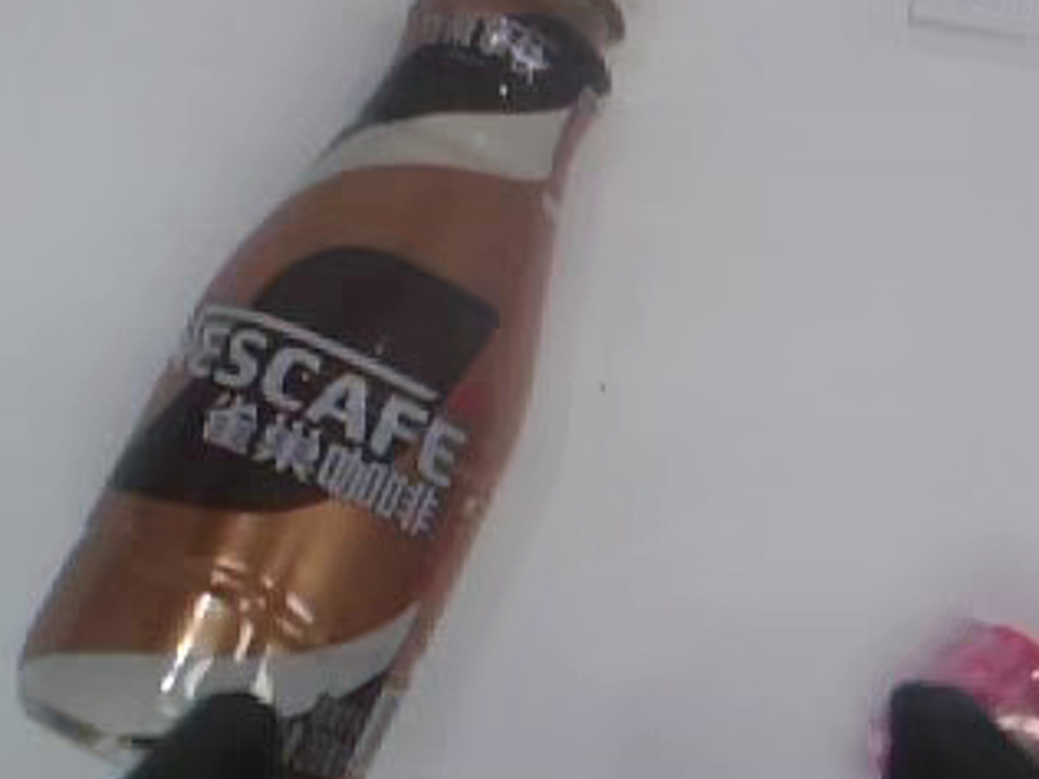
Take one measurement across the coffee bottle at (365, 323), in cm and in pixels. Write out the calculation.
Real size ≈ 5.2 cm
Endpoints: (232, 257), (523, 402)
Apparent size = sqrt((523 - 232)^2 + (402 - 257)^2) = 325 px
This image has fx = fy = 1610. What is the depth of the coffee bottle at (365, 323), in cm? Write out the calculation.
Distance from the camera = focal length * real size / apparent size = 1610 * 5.2 / 325 = 25.8 cm
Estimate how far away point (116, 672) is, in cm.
23.3
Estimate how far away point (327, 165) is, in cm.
26.1
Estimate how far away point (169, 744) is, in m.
0.11
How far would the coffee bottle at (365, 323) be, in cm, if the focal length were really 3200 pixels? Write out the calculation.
Distance from the camera = focal length * real size / apparent size = 3200 * 5.2 / 325 = 51.2 cm
